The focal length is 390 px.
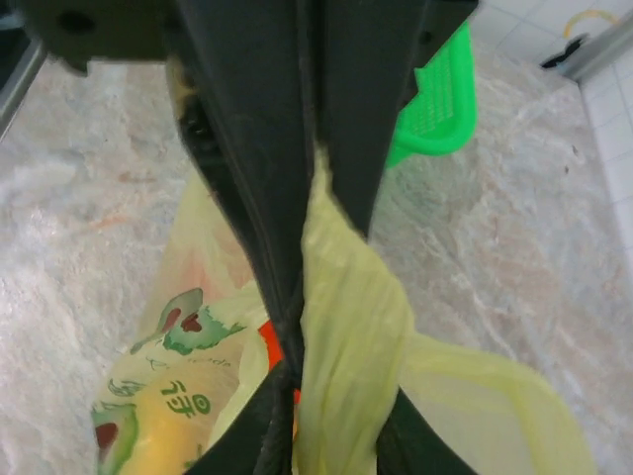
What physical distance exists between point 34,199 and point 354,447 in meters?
0.329

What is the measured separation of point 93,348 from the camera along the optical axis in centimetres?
27.5

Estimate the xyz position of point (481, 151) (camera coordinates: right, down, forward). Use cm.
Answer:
(20.9, -11.2, 50.2)

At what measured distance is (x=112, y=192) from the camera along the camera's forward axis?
1.051 ft

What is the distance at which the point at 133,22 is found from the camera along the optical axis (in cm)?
7.7

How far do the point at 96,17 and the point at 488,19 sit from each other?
2.349 ft

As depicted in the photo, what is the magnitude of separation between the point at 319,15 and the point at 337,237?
0.037 m

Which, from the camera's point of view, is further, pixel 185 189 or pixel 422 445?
pixel 185 189

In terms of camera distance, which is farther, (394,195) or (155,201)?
(394,195)

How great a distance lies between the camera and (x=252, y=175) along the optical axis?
0.063 metres

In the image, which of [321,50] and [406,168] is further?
[406,168]

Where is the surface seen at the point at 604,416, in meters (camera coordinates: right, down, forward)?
(0.304, 0.190, 0.409)

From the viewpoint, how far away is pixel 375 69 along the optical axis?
65 millimetres

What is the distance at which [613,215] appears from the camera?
552 mm

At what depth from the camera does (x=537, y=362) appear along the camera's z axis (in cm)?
40.5

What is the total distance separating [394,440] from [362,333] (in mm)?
18

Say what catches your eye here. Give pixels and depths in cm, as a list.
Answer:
- gathered pale yellow strap (346,317): 7.0 cm

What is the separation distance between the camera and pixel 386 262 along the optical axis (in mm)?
387
